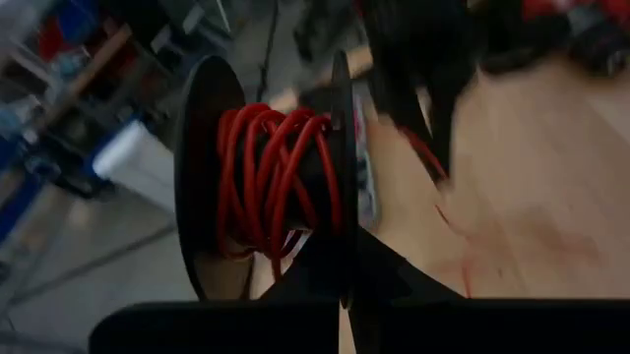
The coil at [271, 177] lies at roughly 0.10 metres from the camera.
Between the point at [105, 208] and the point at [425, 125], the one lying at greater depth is the point at [105, 208].
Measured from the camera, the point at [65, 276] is 3.11 metres away.
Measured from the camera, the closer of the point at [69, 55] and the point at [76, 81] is the point at [76, 81].
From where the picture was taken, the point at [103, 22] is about 3.65 metres away.
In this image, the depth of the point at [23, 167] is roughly 3.35 metres.
